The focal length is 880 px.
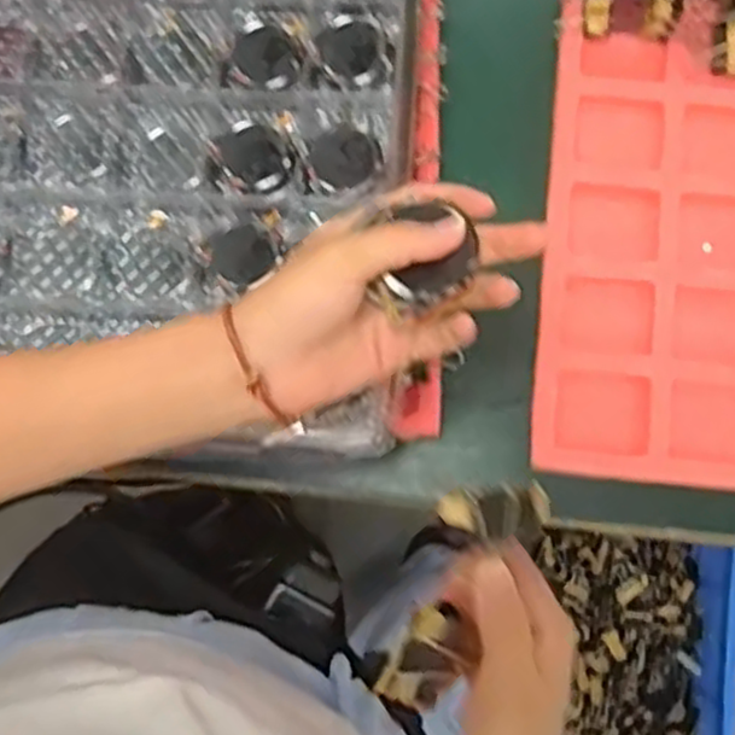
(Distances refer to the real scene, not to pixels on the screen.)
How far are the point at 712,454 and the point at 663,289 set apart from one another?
12.0 cm

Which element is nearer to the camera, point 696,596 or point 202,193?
point 202,193

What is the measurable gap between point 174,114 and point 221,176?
2.19 inches

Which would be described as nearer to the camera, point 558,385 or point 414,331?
point 414,331

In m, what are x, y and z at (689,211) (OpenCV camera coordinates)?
(0.234, -0.113, 0.614)

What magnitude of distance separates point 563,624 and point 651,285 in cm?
30.3

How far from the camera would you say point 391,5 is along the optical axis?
56.9cm

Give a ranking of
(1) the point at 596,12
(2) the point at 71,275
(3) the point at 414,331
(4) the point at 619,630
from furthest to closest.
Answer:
(4) the point at 619,630 > (1) the point at 596,12 > (2) the point at 71,275 > (3) the point at 414,331

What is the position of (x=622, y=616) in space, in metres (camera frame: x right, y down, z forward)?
(0.358, 0.347, 1.221)

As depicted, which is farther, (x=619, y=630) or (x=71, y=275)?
(x=619, y=630)

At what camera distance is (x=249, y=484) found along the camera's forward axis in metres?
0.65

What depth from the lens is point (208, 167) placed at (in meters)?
0.57

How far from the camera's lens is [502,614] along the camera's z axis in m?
0.36

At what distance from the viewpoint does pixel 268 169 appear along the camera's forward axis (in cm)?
56.2

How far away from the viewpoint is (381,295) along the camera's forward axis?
1.267 ft

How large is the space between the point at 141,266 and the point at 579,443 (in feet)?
1.02

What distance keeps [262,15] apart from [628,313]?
32.1cm

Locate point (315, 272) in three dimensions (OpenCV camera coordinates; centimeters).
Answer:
(-2.0, -4.0, 36.5)

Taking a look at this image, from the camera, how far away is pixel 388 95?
56.3 centimetres

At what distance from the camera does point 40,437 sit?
374mm

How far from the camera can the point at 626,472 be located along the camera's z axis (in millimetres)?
594

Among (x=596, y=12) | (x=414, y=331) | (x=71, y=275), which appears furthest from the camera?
(x=596, y=12)
